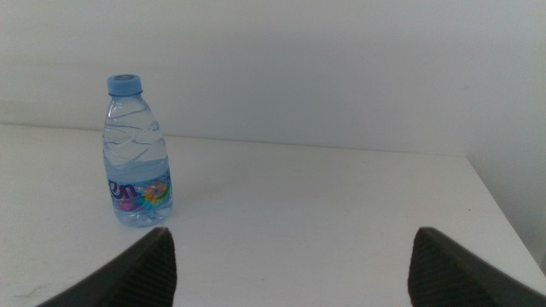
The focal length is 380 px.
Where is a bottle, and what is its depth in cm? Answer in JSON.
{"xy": [133, 141], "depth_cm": 39.6}
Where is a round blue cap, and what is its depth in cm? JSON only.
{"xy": [124, 83], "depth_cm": 38.1}
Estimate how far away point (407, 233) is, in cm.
44.1
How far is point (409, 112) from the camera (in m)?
0.608
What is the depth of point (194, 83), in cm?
63.6
